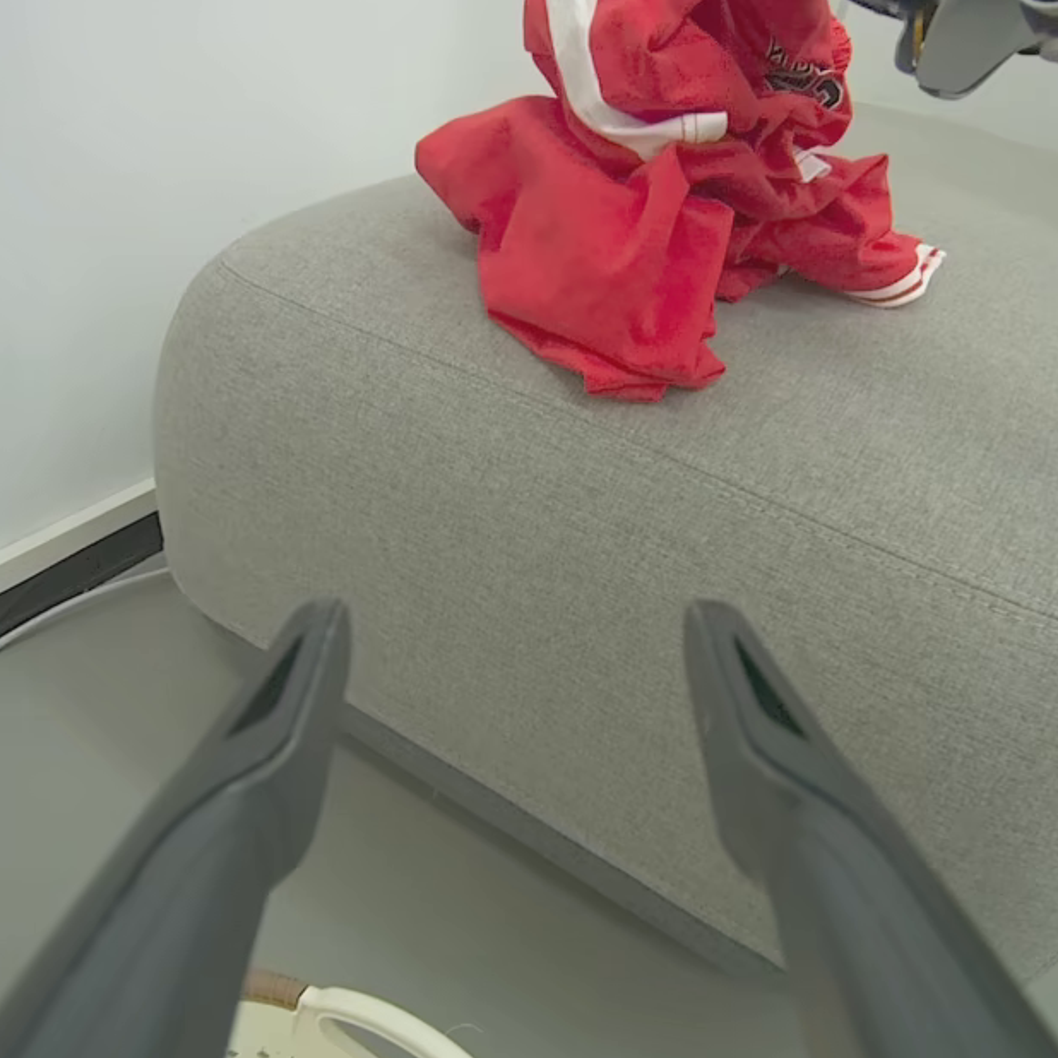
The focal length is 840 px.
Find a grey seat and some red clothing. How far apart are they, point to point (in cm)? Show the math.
Grey seat: pixel (764, 557), depth ~ 31.2 cm
Red clothing: pixel (625, 247), depth ~ 31.3 cm
Offset in the image plane ~ 12.8 cm
Depth offset = 31.3 - 31.2 = 0.1 cm
Total distance = sqrt(offset in the image plane**2 + depth offset**2) = sqrt(12.8**2 + 0.1**2) = 12.8 cm
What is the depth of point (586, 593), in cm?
34.3
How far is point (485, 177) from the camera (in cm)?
37.3
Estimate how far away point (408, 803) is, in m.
0.528
